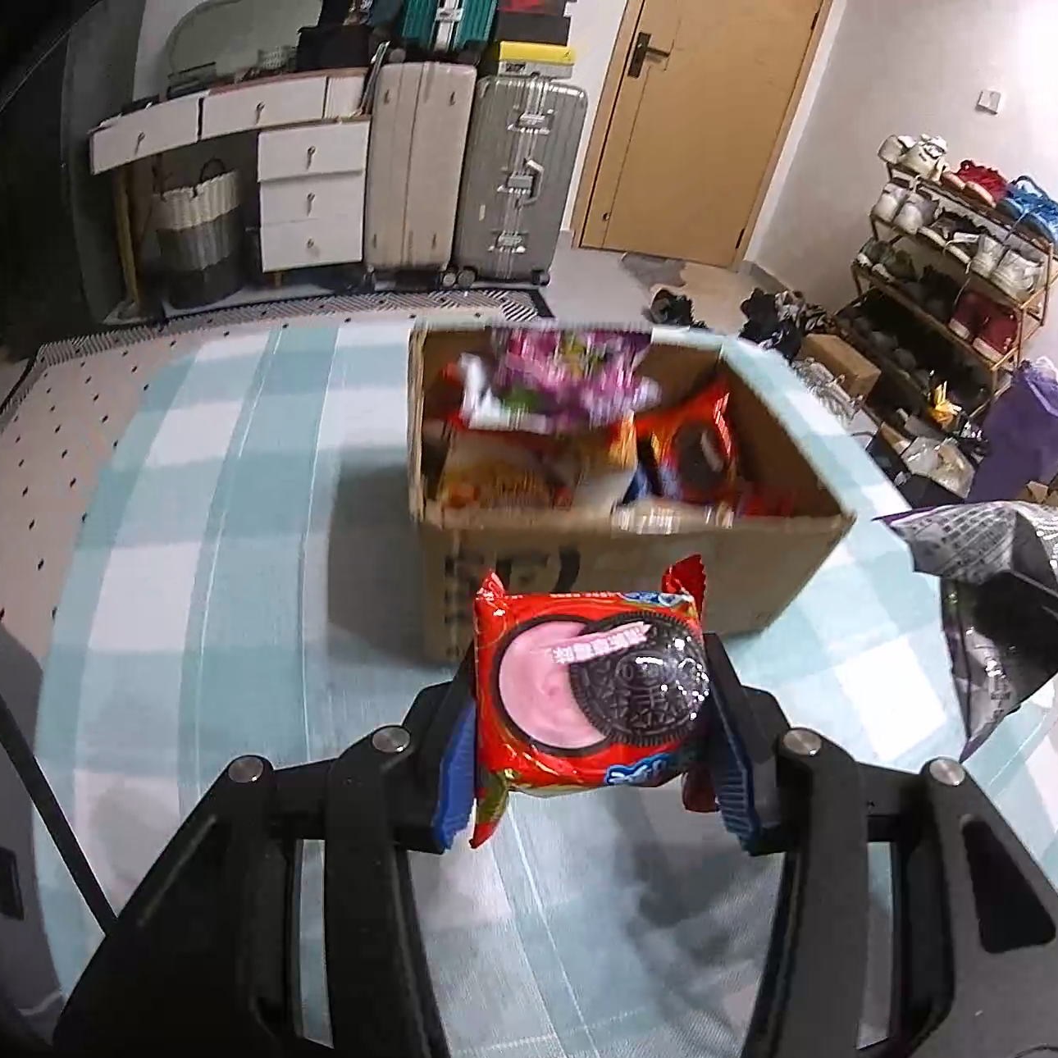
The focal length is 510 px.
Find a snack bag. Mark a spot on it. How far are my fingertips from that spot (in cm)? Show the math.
Where the fingertips would meet: at (598, 663), depth: about 13.1 cm
Snack bag: at (594, 686), depth: about 9.5 cm
Ahead = object depth - fingertip depth = 9.5 - 13.1 = -3.6 cm
Right of the fingertips: about -0.1 cm
Down from the fingertips: about -0.5 cm
Total distance = sqrt(ahead^2 + right^2 + down^2) = sqrt((-3.6)^2 + (-0.1)^2 + (-0.5)^2) = 3.6 cm
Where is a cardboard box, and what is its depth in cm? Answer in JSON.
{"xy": [858, 376], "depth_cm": 157.1}
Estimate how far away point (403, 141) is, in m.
1.13
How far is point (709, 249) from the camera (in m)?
2.48
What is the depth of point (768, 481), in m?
0.28
